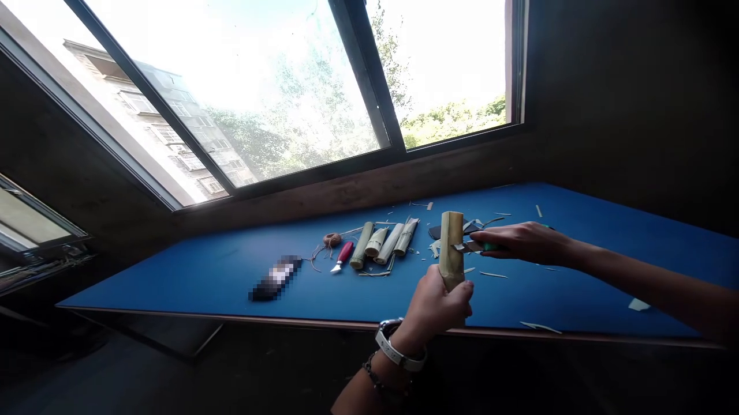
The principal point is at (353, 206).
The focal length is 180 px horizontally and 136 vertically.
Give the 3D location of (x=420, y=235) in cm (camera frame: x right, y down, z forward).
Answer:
(19.0, 10.8, 51.5)

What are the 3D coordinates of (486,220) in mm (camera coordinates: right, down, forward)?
(366, 50, 498)

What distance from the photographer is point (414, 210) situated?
69.9cm

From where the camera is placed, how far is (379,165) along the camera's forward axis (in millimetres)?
781

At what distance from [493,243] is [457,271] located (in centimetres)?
7.7

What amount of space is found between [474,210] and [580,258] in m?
0.372

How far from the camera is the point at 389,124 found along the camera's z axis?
692 millimetres

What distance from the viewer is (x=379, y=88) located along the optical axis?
625 mm

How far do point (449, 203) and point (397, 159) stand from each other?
1.015ft

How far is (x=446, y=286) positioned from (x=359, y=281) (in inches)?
8.95

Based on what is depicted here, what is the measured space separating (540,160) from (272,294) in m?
1.018

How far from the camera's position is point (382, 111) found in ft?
2.186

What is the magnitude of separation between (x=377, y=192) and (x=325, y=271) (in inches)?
20.68

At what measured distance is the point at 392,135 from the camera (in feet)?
2.325

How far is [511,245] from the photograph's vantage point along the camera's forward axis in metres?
0.243

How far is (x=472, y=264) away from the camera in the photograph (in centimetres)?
37.4

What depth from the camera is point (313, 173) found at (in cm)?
85.4

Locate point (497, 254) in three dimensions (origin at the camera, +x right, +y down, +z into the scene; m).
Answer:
(0.199, 0.087, 0.250)
